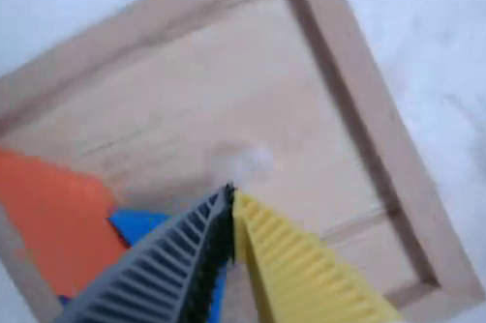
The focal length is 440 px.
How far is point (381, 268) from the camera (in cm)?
15.2
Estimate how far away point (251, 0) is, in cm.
14.3
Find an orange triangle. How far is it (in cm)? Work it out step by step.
Position in the image: (49, 207)
Edges: (15, 227), (98, 179)
Apparent size = √((98 - 15)² + (227 - 179)²) = 96 px
Physical size ≈ 3.1 cm
Depth = focal length × physical size / apparent size = 440 × 3.1 / 96 = 14.2 cm
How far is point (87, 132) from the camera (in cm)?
15.1
